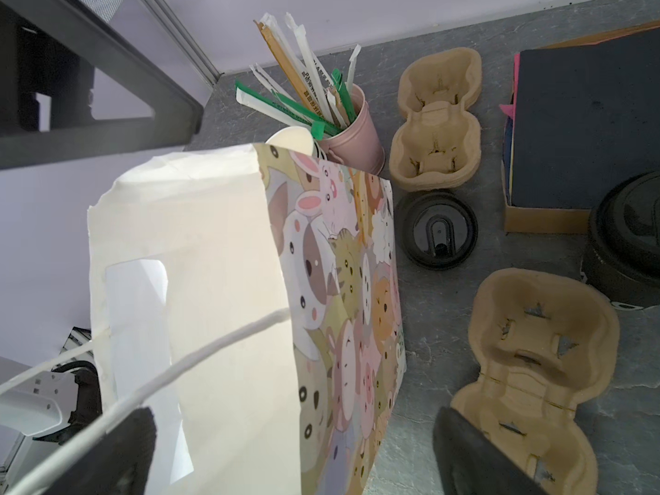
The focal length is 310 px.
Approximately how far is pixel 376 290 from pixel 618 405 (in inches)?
9.99

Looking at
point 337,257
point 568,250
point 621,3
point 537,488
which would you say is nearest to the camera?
point 537,488

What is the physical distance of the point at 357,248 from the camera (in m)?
0.198

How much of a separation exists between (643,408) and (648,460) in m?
0.038

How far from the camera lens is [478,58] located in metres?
0.447

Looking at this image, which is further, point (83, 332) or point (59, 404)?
point (83, 332)

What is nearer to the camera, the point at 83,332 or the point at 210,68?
the point at 83,332

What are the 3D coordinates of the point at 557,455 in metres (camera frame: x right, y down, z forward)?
(0.193, 0.167, 0.295)

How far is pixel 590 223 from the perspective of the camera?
276mm

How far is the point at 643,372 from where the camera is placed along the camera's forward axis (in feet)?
1.038

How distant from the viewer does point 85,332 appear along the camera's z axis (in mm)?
657

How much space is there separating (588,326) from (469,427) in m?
0.298

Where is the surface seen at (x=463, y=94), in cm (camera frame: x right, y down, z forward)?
(18.3, -20.0, 47.0)

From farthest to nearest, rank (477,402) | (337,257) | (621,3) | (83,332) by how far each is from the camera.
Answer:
(83,332)
(621,3)
(477,402)
(337,257)

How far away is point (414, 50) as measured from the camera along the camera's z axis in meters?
0.581

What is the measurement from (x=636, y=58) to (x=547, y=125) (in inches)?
3.79

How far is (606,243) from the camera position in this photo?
269 millimetres

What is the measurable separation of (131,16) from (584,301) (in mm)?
936

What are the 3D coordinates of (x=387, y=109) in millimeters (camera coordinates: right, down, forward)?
(94, -217, 548)

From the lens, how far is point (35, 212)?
55.8 cm

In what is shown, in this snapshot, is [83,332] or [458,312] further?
[83,332]

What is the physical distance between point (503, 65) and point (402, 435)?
0.492 metres

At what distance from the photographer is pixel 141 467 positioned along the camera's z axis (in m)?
0.083
